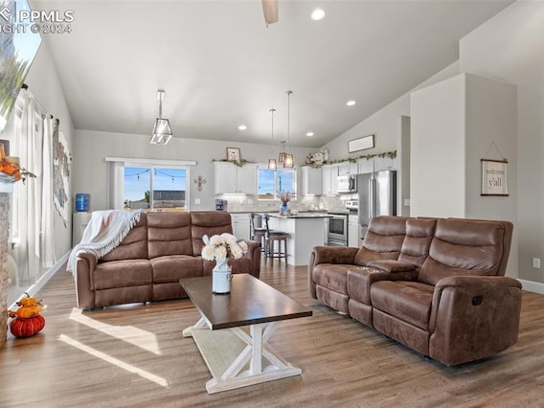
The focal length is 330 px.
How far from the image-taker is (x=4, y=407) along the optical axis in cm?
181

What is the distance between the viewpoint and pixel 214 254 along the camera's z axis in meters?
2.54

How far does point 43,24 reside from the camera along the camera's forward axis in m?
4.01

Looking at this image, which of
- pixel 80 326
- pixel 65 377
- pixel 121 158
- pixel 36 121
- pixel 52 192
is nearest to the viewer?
pixel 65 377

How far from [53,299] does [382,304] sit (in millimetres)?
3621

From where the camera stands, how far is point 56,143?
485 centimetres

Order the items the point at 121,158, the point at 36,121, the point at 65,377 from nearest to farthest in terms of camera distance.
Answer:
the point at 65,377, the point at 36,121, the point at 121,158

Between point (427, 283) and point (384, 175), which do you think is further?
point (384, 175)

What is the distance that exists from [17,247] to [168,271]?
157 centimetres

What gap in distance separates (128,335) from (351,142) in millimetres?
7122

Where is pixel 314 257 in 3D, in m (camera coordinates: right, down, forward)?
(0.48, 0.60, 3.80)

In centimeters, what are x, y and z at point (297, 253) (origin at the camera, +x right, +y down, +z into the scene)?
(45, 89, 601)

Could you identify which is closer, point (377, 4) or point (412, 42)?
point (377, 4)

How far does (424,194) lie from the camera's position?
5037 millimetres

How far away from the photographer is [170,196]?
8.27 metres

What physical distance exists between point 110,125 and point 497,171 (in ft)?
24.1

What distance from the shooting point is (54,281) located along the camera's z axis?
4.65 meters

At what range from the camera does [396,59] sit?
583 cm

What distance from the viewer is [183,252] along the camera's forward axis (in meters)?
4.27

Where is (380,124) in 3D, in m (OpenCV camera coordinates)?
(2.48, -1.81, 7.71)

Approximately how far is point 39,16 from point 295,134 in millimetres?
5973

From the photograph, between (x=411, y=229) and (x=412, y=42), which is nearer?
(x=411, y=229)

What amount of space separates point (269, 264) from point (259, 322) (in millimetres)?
3986
